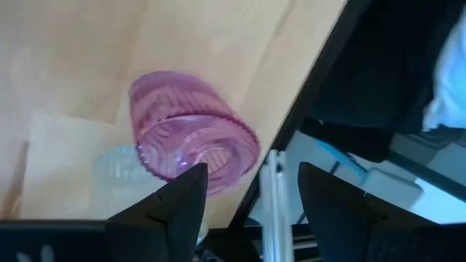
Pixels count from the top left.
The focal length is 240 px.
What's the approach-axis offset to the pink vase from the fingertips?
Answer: 0.012m.
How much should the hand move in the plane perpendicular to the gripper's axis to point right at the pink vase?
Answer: 0.030m left, 0.015m up.
